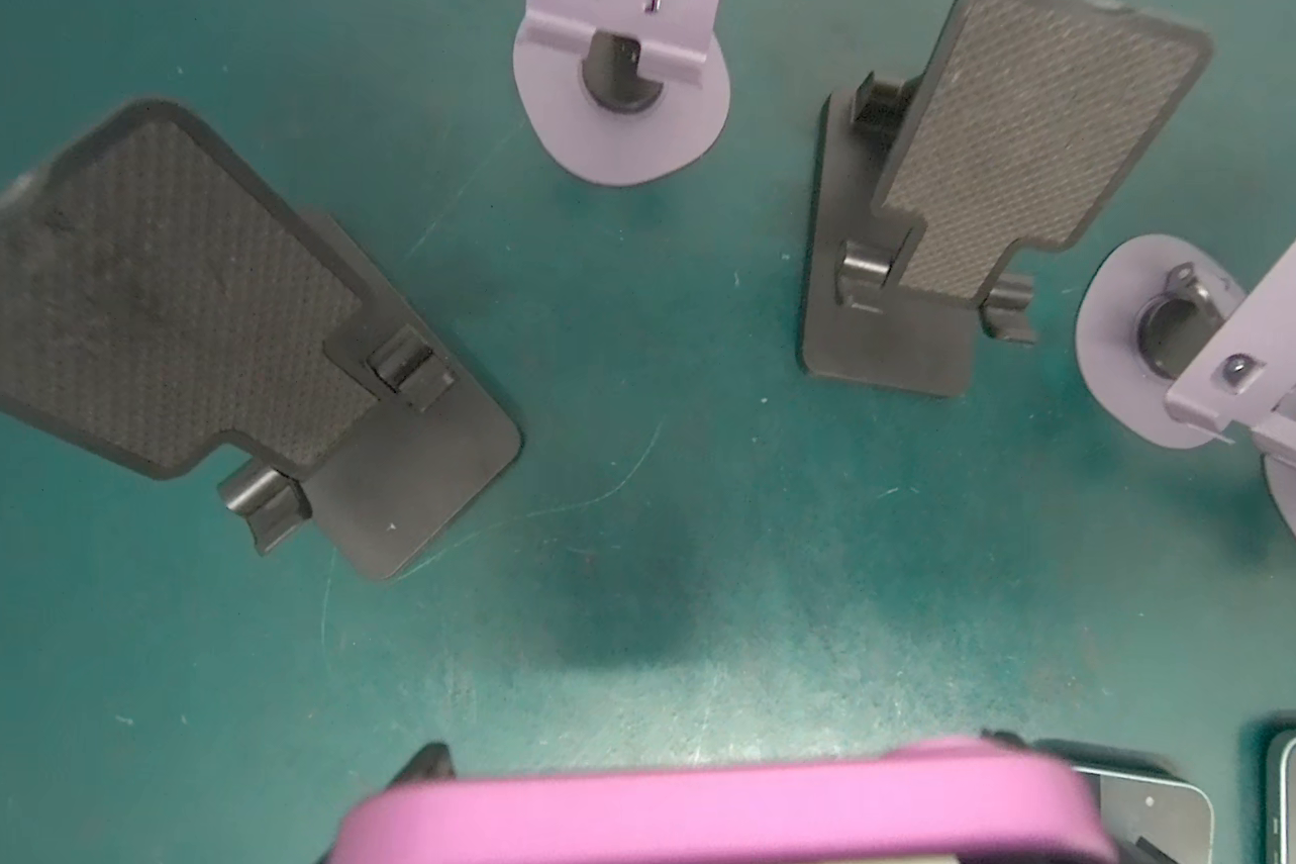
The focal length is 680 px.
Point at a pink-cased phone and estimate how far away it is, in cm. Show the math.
Location: (970, 797)
Endpoints: (335, 842), (1093, 801)
Size in pixels = √((1093 - 335)² + (842 - 801)²) = 759 px
Physical size ≈ 6.8 cm
Depth = focal length · physical size / size in pixels = 680 · 6.8 / 759 = 6.1 cm
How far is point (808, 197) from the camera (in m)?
0.28
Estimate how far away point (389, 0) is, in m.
0.27
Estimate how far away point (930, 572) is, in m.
0.27
